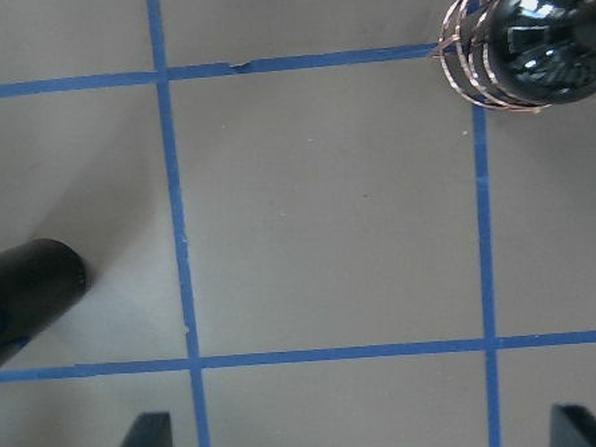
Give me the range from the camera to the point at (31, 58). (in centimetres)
48.8
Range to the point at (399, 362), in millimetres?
517
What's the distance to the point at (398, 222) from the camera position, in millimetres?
494
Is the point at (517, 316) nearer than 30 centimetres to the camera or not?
nope
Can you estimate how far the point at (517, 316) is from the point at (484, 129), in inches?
6.1
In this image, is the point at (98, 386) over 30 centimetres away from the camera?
yep
